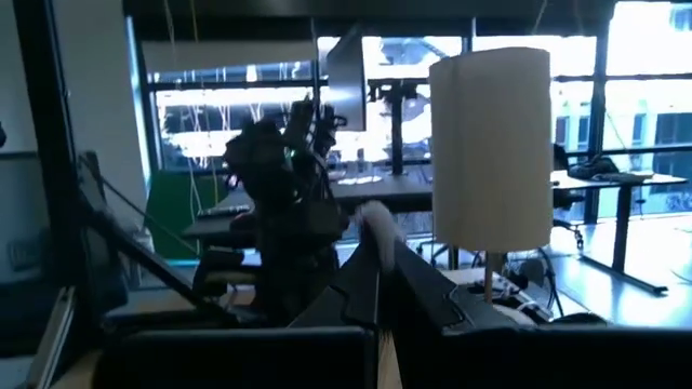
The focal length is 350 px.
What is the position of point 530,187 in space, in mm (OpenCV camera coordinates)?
(215, -9, 426)

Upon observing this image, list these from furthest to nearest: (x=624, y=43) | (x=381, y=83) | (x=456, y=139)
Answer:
(x=624, y=43)
(x=381, y=83)
(x=456, y=139)

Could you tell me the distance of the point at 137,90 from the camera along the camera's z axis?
2456mm

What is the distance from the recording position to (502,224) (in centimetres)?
43.0

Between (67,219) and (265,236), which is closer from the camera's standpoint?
(265,236)

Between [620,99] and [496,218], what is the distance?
13.028 ft

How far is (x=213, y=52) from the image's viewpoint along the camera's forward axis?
263.4 cm

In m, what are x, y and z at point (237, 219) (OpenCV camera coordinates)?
(-0.349, 0.075, 1.063)

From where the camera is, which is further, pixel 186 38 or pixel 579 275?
pixel 579 275

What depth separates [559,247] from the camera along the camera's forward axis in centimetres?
349.6

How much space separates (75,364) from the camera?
19.78 inches

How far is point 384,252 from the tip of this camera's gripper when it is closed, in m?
0.013

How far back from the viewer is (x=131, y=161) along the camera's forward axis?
2.438 metres

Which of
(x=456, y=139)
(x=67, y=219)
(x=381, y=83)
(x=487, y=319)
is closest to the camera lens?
(x=487, y=319)

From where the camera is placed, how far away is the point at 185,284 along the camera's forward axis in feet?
1.796

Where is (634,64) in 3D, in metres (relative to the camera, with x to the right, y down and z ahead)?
(2.698, -1.258, 3.350)

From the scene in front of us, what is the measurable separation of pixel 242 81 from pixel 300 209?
103.71 inches

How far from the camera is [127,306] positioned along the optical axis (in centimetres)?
61.0

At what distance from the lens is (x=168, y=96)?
8.658ft

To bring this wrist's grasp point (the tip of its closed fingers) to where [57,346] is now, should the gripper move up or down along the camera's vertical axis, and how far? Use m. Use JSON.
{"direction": "down", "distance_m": 0.189}

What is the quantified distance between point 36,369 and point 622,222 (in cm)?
369.5

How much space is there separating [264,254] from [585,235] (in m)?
4.094

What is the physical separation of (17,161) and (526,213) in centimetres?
162.9

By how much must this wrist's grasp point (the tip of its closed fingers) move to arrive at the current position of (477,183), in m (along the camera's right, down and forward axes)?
(0.143, -0.033, 0.326)

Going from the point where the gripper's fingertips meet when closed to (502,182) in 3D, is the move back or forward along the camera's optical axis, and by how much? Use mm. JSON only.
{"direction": "forward", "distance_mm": 317}

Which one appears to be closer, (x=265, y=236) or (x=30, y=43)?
(x=265, y=236)

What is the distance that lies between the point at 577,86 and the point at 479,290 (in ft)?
11.371
